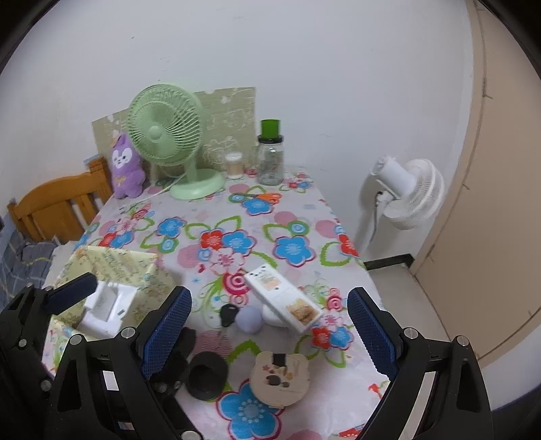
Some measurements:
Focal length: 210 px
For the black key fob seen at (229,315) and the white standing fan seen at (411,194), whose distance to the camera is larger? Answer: the white standing fan
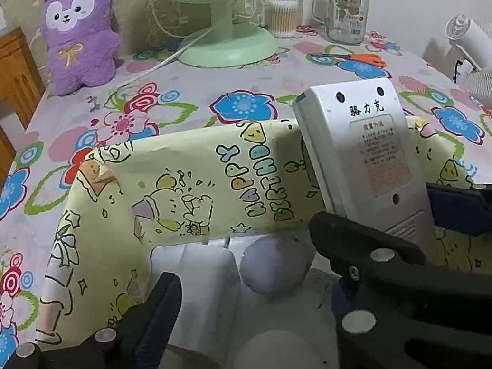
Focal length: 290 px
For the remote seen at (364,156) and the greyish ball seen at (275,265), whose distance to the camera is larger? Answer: the greyish ball
